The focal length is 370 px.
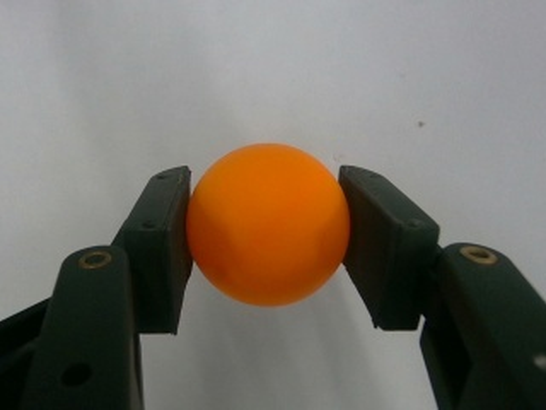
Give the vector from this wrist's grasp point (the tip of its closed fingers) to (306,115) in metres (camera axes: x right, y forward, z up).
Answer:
(0.015, 0.045, 0.044)

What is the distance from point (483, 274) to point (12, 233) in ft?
0.61

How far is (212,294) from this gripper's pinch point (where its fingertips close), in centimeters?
6.0

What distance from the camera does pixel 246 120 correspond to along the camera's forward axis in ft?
0.52

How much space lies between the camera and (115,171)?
16.2cm

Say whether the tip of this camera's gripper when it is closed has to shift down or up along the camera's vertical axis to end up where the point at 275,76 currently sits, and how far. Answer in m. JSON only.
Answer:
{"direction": "up", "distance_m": 0.062}

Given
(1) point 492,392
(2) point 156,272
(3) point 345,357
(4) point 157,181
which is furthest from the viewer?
(3) point 345,357

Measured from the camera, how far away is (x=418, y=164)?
0.15m

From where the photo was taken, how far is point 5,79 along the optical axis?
6.57 inches

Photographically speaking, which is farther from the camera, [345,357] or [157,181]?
[345,357]

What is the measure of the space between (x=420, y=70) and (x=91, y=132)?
0.14 meters

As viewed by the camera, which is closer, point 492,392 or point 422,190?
point 492,392

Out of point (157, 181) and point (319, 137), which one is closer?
point (157, 181)

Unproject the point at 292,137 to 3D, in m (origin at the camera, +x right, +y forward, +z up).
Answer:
(0.008, 0.158, 0.028)

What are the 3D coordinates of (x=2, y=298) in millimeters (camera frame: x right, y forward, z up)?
(-127, 162, -44)

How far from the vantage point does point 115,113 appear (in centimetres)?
16.3

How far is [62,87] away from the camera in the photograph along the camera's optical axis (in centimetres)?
16.5

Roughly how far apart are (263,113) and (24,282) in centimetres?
13.4

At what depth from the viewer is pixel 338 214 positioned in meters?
0.09

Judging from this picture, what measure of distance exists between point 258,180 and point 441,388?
57mm

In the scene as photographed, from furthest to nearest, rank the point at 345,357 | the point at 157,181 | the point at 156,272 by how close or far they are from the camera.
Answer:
1. the point at 345,357
2. the point at 157,181
3. the point at 156,272

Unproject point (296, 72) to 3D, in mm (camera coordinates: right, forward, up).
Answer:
(9, 159, 56)

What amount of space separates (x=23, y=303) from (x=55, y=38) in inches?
4.95

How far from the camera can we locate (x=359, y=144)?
0.16 m

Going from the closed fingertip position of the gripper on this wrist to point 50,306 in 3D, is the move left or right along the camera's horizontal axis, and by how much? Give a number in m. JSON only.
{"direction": "left", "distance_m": 0.035}

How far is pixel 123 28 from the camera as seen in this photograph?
6.47 inches

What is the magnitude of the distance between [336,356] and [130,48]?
16.1 cm
